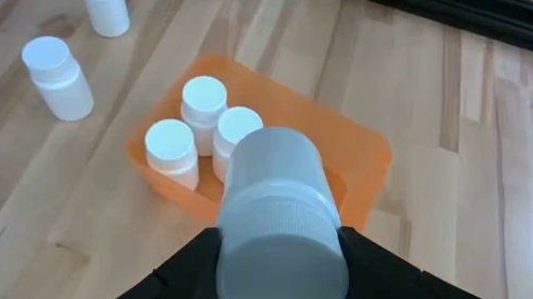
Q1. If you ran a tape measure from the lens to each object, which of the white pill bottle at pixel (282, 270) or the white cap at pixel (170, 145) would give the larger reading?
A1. the white cap

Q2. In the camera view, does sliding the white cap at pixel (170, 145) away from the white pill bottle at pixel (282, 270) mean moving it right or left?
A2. left

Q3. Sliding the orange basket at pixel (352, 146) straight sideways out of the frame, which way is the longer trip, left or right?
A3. left

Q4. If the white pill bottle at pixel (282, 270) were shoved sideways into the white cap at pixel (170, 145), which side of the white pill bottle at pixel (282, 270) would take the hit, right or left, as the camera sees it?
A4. left

